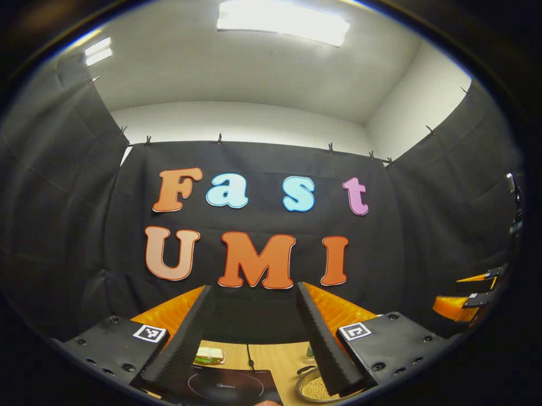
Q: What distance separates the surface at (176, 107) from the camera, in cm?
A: 180.1cm
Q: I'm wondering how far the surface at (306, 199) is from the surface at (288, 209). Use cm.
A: 11.9cm
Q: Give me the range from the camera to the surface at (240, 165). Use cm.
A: 97.4cm
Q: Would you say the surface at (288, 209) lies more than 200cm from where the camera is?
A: no
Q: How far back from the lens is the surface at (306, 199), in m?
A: 0.917m
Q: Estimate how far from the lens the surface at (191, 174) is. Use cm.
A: 89.8cm
